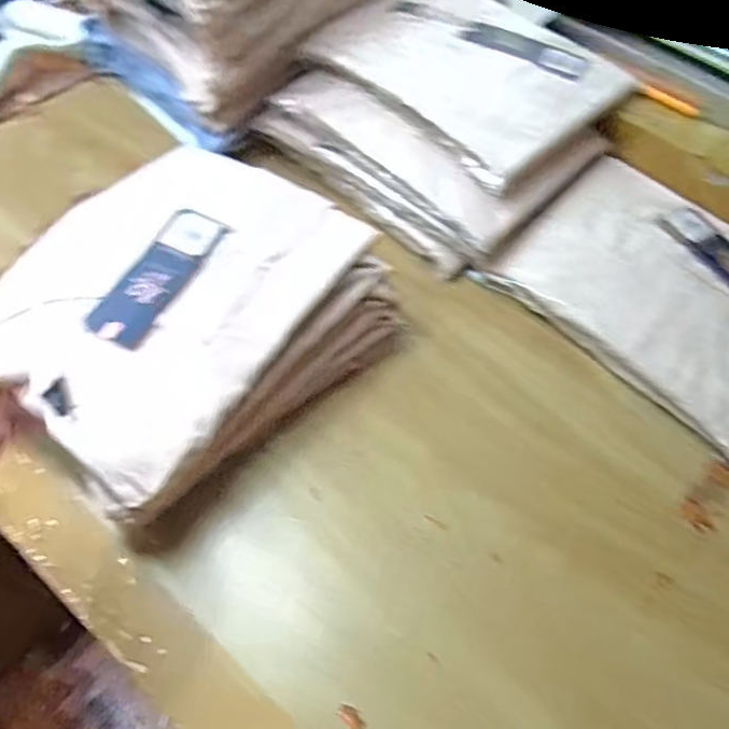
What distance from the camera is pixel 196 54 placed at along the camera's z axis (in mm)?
591

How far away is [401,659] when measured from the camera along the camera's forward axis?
40.9 centimetres

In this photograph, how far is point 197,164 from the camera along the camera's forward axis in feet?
1.821

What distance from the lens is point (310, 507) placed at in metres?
0.466

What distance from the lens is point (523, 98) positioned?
1.950ft

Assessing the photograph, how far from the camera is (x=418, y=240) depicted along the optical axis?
1.915 feet

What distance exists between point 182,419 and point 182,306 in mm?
88

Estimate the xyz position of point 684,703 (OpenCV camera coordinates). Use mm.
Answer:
(211, 223, 405)

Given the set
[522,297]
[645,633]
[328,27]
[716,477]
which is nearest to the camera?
[645,633]

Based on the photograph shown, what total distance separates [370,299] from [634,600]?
0.946 feet

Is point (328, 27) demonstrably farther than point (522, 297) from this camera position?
Yes

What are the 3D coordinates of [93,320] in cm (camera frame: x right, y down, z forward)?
(-19.0, -3.0, 46.0)

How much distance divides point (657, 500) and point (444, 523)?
0.164 metres

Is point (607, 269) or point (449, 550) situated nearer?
point (449, 550)

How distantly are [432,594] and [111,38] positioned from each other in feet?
2.150

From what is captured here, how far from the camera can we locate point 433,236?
0.576 metres

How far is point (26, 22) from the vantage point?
0.774 metres

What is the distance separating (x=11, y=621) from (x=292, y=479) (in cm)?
106.1

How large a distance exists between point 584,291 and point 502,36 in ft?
0.922

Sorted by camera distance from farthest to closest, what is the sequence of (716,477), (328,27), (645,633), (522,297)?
(328,27) → (522,297) → (716,477) → (645,633)

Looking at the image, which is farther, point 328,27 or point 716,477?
point 328,27

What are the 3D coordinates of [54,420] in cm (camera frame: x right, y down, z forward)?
(-20.4, 3.8, 42.8)

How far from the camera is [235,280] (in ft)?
1.548
